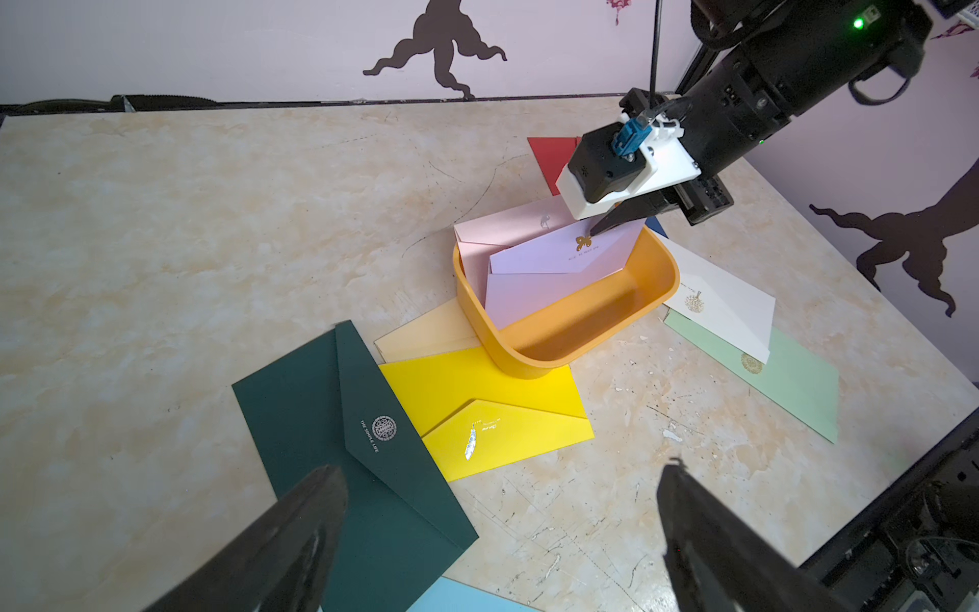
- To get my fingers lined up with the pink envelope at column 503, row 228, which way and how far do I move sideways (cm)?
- right 1.0cm
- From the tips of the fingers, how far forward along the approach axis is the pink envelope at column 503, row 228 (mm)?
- 281mm
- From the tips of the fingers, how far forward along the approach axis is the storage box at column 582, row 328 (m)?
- 0.277m
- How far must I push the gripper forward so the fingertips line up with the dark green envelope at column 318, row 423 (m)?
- 0.155m
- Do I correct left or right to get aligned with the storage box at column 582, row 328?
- right
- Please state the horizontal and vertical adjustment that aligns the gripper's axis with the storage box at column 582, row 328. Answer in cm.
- right 10.4cm, down 12.6cm
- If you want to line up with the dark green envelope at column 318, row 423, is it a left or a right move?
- left
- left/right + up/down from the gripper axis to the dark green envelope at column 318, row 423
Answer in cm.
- left 15.2cm, down 14.0cm
